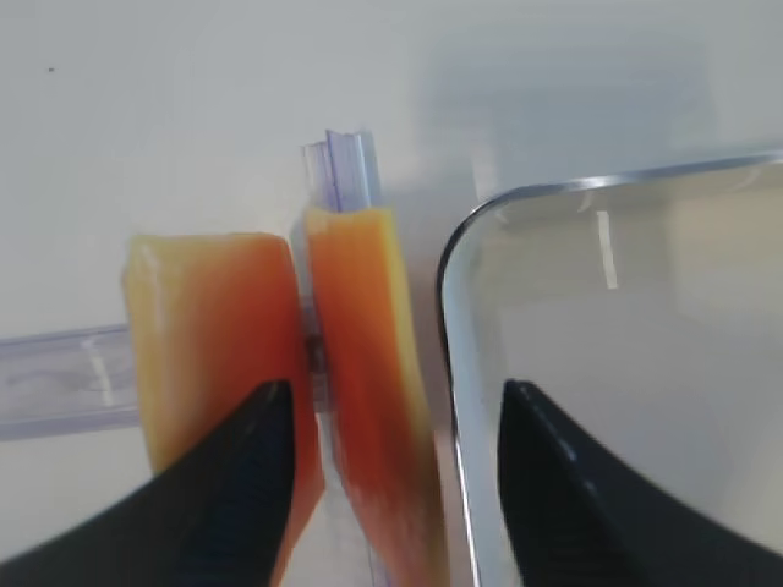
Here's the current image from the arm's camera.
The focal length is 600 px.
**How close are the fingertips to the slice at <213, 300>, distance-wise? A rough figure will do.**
That's about 4 cm.

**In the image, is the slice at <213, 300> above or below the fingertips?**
In the image, the slice at <213, 300> is above the fingertips.

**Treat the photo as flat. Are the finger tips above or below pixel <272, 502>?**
The finger tips appear above pixel <272, 502> in the photo.

